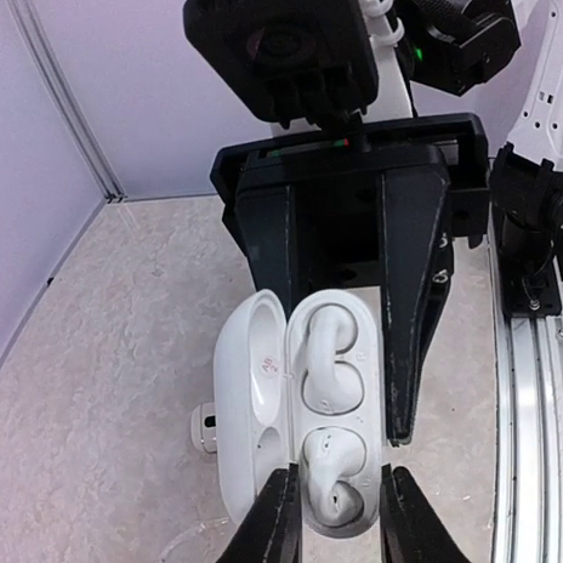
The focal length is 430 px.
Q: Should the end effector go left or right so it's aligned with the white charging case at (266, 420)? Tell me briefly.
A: Should be left.
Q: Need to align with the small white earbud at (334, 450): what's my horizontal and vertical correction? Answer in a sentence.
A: It needs 1 millimeter left and 9 millimeters up.
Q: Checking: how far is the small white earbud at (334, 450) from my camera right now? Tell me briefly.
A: 93 millimeters or so.
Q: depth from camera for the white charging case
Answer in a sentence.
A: It's about 90 millimeters away.
